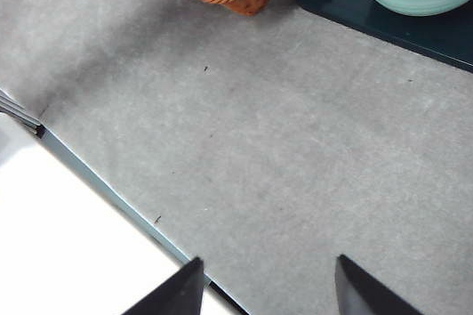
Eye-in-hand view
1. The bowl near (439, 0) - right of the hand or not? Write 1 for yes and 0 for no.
1
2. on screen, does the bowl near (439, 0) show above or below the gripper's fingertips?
above
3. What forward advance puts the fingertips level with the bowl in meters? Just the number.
0.210
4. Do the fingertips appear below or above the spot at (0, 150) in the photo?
below
